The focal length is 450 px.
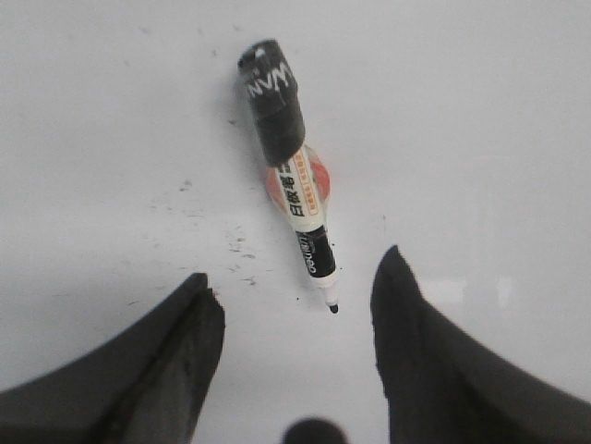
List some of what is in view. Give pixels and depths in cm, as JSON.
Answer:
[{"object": "marker", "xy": [291, 185], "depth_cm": 19.3}]

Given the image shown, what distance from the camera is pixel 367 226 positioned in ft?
0.77

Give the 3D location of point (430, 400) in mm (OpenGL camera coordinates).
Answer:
(24, -36, -83)

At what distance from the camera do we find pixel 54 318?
26.5 cm

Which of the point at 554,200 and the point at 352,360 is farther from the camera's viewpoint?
the point at 352,360

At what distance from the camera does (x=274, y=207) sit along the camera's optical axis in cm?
22.9

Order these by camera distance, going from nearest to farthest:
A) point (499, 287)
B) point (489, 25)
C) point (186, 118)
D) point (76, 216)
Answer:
point (489, 25)
point (186, 118)
point (76, 216)
point (499, 287)

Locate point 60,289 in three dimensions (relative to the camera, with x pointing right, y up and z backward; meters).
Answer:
(-0.131, -0.047, -0.254)

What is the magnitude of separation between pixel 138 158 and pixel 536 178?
0.19m

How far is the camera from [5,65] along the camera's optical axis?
0.638 ft

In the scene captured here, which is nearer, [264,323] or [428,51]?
[428,51]

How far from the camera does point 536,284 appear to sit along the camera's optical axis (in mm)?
252

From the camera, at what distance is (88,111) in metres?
0.20

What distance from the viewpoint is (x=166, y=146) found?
0.698 feet

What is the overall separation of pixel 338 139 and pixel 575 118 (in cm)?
10.5

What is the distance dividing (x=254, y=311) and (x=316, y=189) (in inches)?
3.84

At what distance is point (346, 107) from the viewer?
203 millimetres

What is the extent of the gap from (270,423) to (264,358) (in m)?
0.06
